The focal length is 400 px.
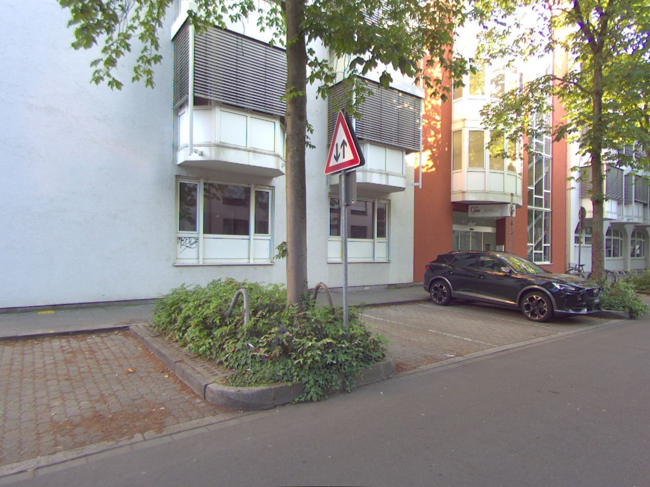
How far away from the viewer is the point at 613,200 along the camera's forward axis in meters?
26.3

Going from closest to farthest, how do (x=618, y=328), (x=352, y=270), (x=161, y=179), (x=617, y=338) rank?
(x=617, y=338) → (x=618, y=328) → (x=161, y=179) → (x=352, y=270)

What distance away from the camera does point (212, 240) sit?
412 inches

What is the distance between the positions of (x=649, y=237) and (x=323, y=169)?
3867cm

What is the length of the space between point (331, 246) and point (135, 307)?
6.13m

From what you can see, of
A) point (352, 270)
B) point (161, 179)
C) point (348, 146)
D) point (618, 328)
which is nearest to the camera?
point (348, 146)

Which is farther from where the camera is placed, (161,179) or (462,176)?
(462,176)

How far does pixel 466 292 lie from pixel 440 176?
709 centimetres

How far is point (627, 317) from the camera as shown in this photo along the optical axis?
9.28 meters

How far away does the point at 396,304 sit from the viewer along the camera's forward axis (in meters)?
10.6

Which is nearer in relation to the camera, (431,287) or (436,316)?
(436,316)

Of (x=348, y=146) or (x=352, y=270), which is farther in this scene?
(x=352, y=270)

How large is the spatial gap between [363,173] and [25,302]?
876cm

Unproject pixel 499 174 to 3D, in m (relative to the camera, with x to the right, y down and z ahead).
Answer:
(7.20, -2.75, 16.57)

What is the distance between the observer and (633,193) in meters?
26.1

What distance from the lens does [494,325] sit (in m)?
8.20

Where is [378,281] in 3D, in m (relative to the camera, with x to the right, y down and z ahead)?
(1.86, 1.29, 14.00)

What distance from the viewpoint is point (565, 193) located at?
23.0 metres

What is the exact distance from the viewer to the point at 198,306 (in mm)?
5483

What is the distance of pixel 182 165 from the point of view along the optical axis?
9853 millimetres

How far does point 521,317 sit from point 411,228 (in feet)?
21.9

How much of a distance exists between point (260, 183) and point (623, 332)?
8.92 meters

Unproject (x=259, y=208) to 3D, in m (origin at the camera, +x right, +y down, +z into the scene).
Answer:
(-2.27, -1.17, 13.91)
